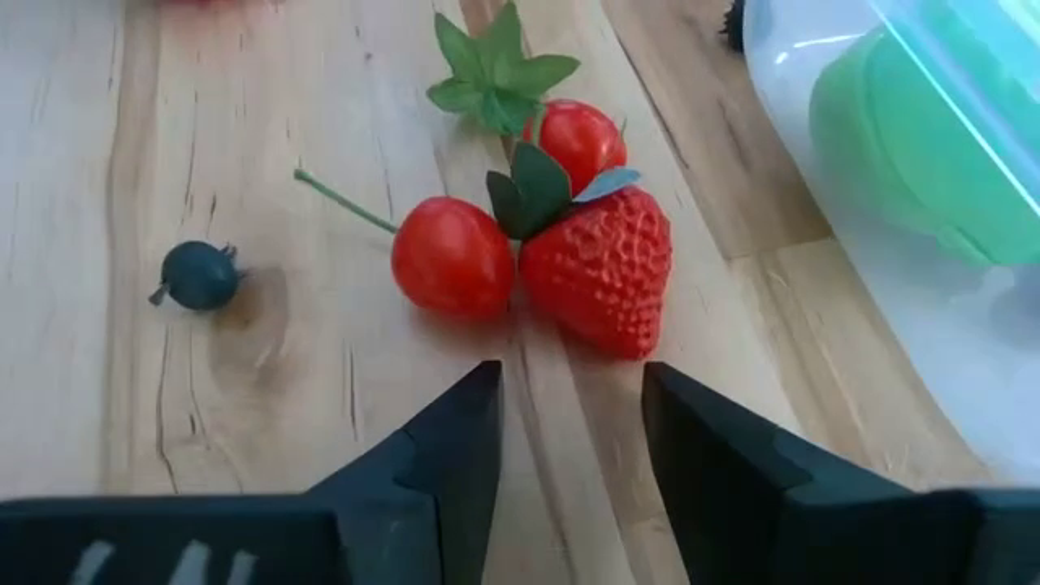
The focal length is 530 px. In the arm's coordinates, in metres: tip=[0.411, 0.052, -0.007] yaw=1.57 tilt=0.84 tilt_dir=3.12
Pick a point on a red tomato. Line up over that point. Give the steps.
Red tomato: pixel (452, 257)
Spot straight below the gripper: (574, 392)
Gap right in the image ≈ -0.025 m
Gap up in the image ≈ 0.020 m
Image right, in the arm's axes = (cos(yaw), sin(yaw)) = (cos(1.57), sin(1.57)) = (0.001, 1.000)
Image up, in the arm's axes = (-sin(yaw), cos(yaw)) = (-1.000, 0.001)
Move = gap right × image right + gap up × image up = -0.025 × (0.001, 1.000) + 0.020 × (-1.000, 0.001) = (-0.020, -0.025) m
New position = tip + move = (0.411, 0.052) + (-0.020, -0.025) = (0.391, 0.027) m
Distance to move = √((-0.020)² + (-0.025)²) = 0.032 m
Lined up already (within 0.02 m)? 0.032 ≥ 0.02, so no
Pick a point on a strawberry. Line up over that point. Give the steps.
Strawberry: pixel (605, 270)
Spot straight below the gripper: (574, 392)
Gap right in the image ≈ 0.004 m
Gap up in the image ≈ 0.018 m
Image right, in the arm's axes = (cos(yaw), sin(yaw)) = (cos(1.57), sin(1.57)) = (0.001, 1.000)
Image up, in the arm's axes = (-sin(yaw), cos(yaw)) = (-1.000, 0.001)
Move = gap right × image right + gap up × image up = 0.004 × (0.001, 1.000) + 0.018 × (-1.000, 0.001) = (-0.018, 0.004) m
New position = tip + move = (0.411, 0.052) + (-0.018, 0.004) = (0.393, 0.056) m
Distance to move = √((-0.018)² + 0.004²) = 0.018 m
Lined up already (within 0.02 m)? 0.018 < 0.02, so yes
